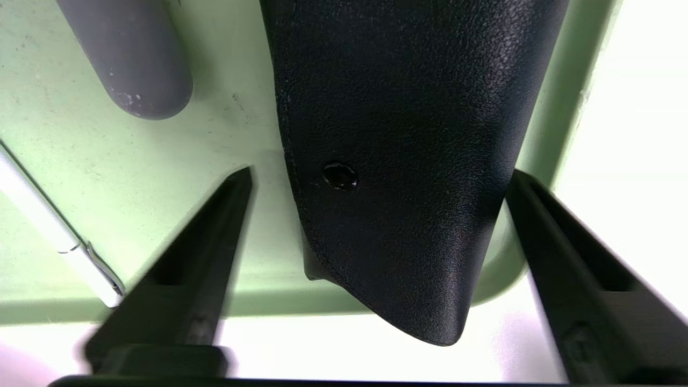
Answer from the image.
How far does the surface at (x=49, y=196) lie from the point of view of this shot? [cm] about 15.3 cm
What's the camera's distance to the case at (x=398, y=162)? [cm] about 9.8 cm
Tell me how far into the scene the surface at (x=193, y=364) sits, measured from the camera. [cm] about 6.2 cm
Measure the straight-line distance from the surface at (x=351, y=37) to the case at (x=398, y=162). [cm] about 3.4 cm
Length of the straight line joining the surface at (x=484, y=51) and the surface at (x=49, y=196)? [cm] about 18.2 cm
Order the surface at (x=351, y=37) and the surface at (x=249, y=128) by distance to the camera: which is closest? the surface at (x=351, y=37)
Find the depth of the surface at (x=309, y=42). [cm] about 8.6 cm
